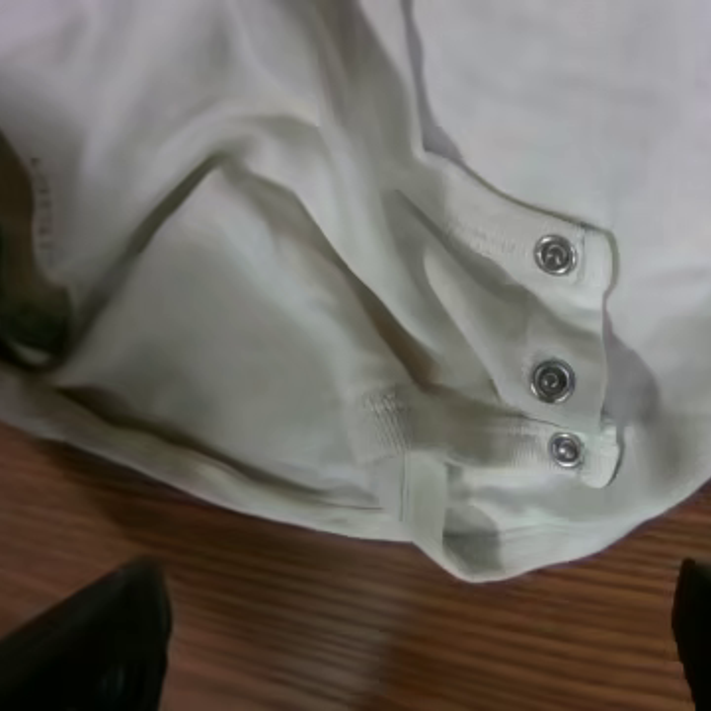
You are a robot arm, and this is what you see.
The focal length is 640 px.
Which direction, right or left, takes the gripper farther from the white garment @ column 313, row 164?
right
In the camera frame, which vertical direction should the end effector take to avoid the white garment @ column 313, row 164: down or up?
down
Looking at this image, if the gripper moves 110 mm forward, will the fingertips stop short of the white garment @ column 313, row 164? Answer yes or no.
No.
